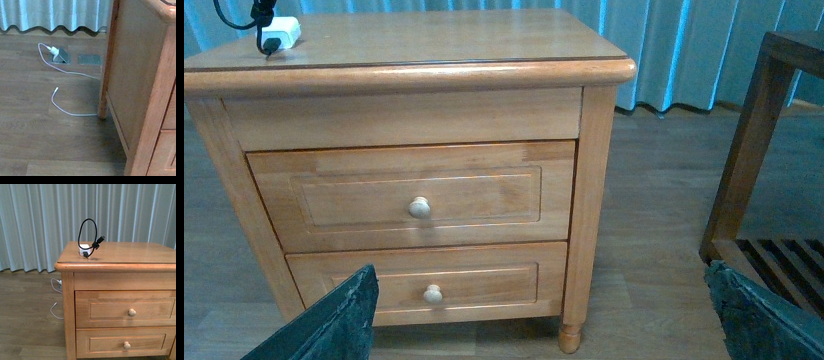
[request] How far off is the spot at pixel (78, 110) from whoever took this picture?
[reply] ~1030 mm
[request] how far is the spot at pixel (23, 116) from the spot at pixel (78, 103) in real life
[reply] ~229 mm
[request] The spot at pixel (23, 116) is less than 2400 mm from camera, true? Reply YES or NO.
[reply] YES
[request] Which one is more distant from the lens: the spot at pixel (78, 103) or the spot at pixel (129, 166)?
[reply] the spot at pixel (78, 103)
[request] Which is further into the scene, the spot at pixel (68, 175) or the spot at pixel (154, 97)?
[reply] the spot at pixel (68, 175)
